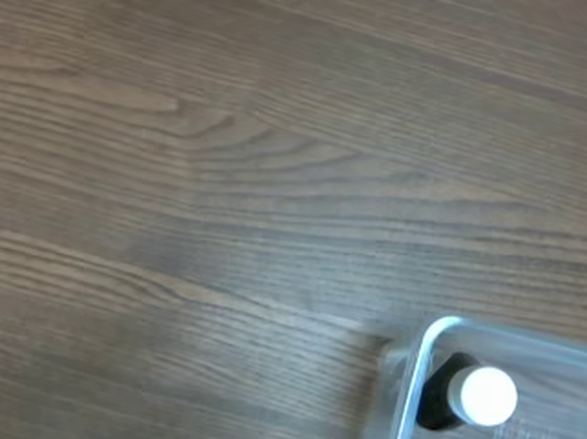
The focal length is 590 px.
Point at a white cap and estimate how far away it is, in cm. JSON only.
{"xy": [484, 392], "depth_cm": 30.2}
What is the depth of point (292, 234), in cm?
41.7
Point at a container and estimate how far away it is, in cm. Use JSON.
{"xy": [576, 428], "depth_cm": 42.2}
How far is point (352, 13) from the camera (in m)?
0.44
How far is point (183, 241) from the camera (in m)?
0.41
